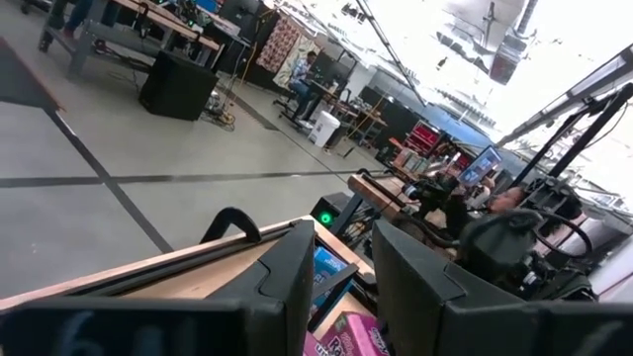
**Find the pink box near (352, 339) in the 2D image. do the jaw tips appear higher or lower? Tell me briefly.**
The jaw tips are higher in the 2D image.

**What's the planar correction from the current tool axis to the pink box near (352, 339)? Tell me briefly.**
About 22 millimetres to the right and 191 millimetres down.

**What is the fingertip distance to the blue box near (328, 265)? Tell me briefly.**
About 404 millimetres.

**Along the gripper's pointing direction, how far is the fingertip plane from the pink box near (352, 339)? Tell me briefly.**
138 millimetres or so.

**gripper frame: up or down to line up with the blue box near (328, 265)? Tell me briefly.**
It's down in the gripper's frame.

